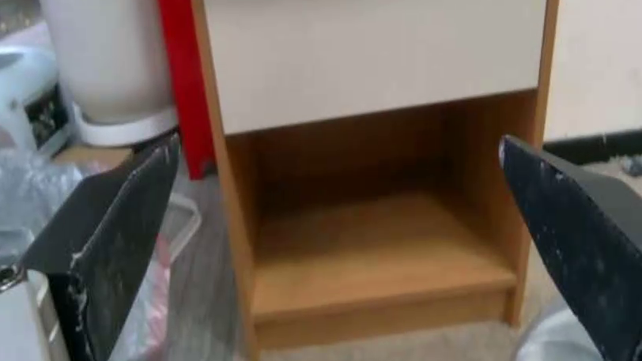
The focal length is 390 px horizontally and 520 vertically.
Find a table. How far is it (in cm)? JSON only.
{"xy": [378, 13], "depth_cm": 40.8}
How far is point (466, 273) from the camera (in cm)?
55.0
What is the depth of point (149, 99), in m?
1.053
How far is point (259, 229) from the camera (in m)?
0.674
